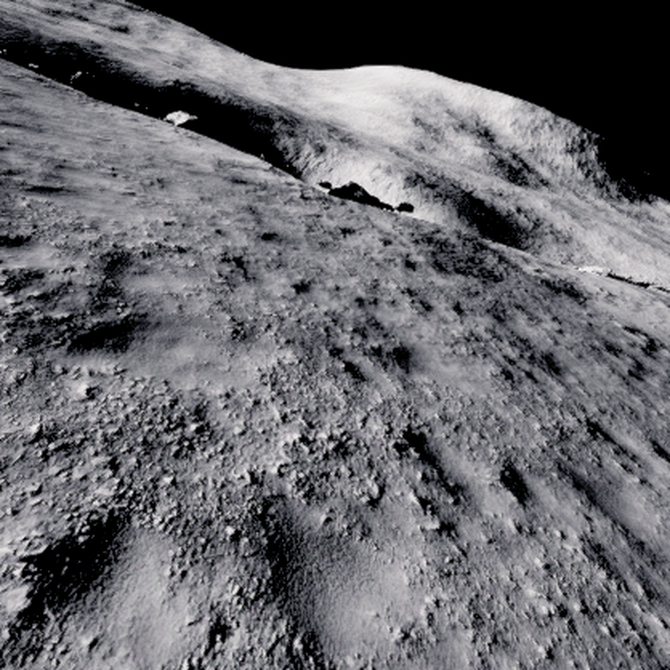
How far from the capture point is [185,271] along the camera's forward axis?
656cm

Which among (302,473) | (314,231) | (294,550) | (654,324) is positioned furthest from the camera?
(654,324)

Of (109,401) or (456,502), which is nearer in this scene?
(109,401)

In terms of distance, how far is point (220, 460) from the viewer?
3.70 m

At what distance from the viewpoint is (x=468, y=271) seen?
1483cm

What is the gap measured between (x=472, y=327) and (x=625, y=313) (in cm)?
1159

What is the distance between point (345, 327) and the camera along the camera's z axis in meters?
7.34

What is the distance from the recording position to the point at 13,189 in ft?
21.9

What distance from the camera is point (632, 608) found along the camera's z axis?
14.5 ft

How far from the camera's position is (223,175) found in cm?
1364

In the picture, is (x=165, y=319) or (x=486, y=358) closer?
(x=165, y=319)

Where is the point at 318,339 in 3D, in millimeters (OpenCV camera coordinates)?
(-236, 12, 6561)

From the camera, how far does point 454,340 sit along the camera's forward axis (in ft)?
29.7

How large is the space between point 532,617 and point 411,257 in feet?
34.9

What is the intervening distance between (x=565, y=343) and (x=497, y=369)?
13.1 ft

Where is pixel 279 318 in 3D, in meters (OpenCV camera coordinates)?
(-0.73, -0.25, 6.60)

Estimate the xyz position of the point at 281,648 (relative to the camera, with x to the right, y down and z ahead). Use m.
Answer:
(-0.28, 1.50, 2.68)

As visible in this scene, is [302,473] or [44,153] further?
[44,153]

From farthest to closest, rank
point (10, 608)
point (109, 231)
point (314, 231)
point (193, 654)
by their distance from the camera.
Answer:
point (314, 231) → point (109, 231) → point (193, 654) → point (10, 608)

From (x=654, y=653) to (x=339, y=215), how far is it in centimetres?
1245

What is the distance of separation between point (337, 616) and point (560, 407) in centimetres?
618

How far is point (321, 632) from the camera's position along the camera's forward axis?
2867 millimetres

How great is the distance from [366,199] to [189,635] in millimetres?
23431
